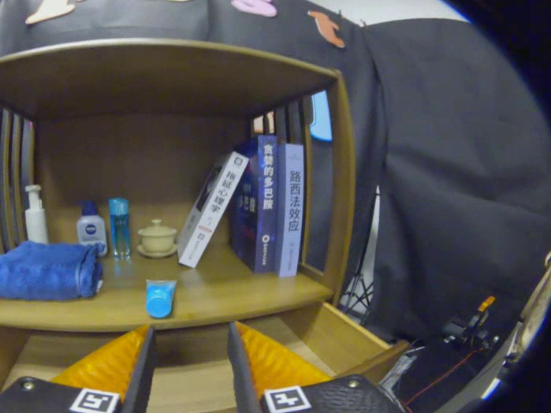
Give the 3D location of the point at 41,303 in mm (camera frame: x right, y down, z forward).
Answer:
(-299, 146, 211)

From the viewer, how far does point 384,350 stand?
9.56 inches

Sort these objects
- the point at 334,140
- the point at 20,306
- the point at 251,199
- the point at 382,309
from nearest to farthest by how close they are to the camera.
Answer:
the point at 20,306, the point at 334,140, the point at 251,199, the point at 382,309

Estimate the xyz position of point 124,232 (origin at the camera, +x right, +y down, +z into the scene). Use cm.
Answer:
(-29.4, 5.5, 44.4)

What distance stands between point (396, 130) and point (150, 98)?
40.11 inches

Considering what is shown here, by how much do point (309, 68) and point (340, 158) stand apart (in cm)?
16.2

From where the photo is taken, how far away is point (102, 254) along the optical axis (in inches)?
17.09

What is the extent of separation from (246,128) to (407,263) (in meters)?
0.960

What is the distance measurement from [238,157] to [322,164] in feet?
1.519

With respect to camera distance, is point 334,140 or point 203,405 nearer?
point 203,405

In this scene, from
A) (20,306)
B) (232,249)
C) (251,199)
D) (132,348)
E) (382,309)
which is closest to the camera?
(132,348)

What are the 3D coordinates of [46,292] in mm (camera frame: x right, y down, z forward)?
(-284, 124, 214)

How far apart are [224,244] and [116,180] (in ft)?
1.022

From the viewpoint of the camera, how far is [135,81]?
0.330 meters

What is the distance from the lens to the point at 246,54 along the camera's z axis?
294mm

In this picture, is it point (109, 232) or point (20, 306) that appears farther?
point (109, 232)

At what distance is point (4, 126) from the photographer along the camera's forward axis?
0.248m

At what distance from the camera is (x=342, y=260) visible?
37.1cm

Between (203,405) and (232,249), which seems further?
(232,249)

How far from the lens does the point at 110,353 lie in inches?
3.19

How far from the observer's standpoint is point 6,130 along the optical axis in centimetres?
24.5

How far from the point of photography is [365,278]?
1.229 meters

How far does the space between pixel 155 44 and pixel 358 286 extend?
1.357 m
